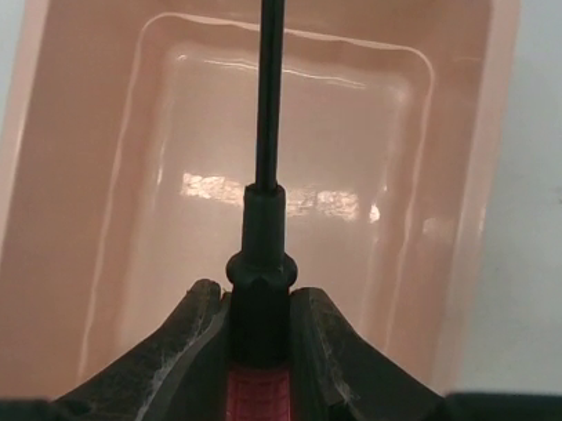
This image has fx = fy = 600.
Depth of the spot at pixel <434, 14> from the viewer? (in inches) 11.8 inches
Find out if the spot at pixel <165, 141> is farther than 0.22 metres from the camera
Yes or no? Yes
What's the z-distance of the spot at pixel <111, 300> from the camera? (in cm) 37.5 centimetres
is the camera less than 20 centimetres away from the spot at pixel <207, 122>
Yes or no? No
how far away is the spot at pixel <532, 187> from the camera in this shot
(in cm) 38.6 centimetres
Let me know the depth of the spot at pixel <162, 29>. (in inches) 14.5 inches
